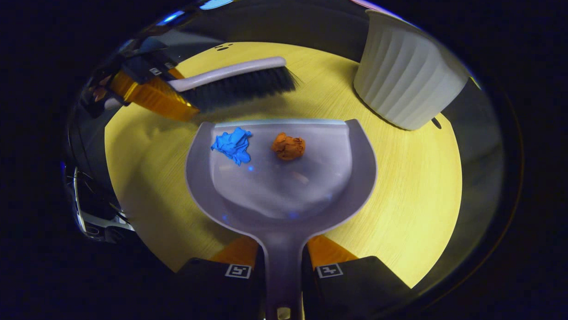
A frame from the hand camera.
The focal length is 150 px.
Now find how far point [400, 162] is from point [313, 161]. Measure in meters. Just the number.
0.142
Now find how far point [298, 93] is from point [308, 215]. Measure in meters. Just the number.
0.199
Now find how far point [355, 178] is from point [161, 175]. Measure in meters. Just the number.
0.257
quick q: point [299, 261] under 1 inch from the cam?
Nope
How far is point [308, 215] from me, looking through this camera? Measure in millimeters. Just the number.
139
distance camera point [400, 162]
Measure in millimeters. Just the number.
170
